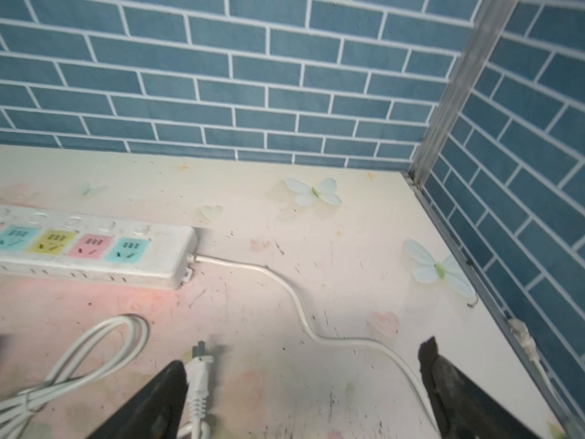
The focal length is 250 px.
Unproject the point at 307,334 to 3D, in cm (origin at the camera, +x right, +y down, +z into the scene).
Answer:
(1.8, 12.4, 27.9)

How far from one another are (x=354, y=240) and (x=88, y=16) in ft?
1.704

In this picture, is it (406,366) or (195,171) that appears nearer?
(406,366)

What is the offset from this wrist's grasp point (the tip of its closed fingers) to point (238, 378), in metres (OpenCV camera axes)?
(-0.057, 0.093, 0.147)

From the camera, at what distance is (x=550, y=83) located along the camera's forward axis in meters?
0.337

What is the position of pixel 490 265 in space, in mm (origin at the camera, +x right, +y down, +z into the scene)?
(342, 74, 411)

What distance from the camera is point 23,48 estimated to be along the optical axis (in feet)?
1.359

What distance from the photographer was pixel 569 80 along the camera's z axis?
1.036 feet

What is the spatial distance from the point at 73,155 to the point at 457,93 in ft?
2.416

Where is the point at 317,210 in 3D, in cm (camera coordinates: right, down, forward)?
(4.5, -1.4, 44.0)

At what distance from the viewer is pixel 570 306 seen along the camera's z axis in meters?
0.295

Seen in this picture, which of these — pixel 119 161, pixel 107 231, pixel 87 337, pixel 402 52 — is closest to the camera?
pixel 87 337

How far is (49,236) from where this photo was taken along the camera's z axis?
0.305 meters

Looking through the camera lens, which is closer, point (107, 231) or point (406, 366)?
point (406, 366)

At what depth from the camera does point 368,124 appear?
0.521 metres

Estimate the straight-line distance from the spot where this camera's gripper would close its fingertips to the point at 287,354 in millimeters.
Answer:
187

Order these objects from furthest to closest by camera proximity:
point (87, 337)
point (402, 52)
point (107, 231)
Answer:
point (402, 52), point (107, 231), point (87, 337)

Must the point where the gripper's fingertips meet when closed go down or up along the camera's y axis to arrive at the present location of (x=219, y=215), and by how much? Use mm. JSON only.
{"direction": "up", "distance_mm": 58}

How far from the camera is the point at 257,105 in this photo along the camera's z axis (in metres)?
0.485

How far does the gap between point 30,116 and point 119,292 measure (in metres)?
0.423

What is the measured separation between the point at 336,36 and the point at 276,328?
437 mm

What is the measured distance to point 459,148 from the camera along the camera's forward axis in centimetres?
49.2

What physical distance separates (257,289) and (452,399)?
258mm

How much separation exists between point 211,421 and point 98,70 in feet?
1.730

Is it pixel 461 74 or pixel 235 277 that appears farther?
pixel 461 74

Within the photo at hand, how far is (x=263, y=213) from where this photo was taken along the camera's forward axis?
0.419 meters

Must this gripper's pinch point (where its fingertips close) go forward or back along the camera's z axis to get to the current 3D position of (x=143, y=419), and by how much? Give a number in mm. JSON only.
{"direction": "back", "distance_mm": 21}
